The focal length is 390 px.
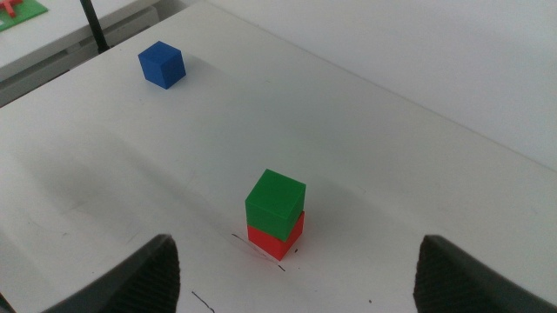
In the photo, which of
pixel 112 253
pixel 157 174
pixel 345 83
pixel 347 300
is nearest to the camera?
pixel 347 300

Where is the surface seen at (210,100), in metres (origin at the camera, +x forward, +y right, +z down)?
(0.660, -0.105, -0.097)

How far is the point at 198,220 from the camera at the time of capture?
512mm

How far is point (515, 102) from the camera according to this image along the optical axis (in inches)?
21.89

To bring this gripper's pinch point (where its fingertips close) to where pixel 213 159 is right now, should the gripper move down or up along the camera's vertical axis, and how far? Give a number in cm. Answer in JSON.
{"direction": "up", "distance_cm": 3.0}

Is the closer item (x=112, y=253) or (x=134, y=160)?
(x=112, y=253)

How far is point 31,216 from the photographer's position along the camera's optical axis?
513 mm

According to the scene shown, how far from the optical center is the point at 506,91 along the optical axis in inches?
21.92

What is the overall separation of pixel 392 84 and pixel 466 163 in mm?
183

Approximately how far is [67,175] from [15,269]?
0.143 meters

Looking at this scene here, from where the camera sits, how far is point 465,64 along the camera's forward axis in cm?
57.1

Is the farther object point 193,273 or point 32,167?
point 32,167

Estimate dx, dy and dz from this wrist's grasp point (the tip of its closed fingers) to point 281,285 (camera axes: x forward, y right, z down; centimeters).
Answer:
(33.9, 0.3, 11.6)

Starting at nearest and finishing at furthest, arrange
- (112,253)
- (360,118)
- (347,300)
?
1. (347,300)
2. (112,253)
3. (360,118)

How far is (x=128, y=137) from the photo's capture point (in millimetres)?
604

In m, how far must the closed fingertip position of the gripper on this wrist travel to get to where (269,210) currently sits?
0.291

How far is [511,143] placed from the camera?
599 millimetres

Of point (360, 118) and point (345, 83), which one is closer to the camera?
point (360, 118)

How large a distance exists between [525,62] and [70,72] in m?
0.716

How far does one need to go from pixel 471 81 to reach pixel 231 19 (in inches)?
19.03

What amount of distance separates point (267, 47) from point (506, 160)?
45.3 cm

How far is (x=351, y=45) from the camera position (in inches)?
26.80

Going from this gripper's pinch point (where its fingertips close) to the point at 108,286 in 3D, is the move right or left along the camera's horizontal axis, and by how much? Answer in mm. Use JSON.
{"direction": "left", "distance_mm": 42}

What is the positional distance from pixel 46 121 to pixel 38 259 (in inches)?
9.66

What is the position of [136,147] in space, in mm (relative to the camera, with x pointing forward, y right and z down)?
(591, -204, -16)

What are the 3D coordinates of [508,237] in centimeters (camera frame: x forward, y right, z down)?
(50.3, 30.1, 10.1)

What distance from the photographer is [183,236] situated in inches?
19.59
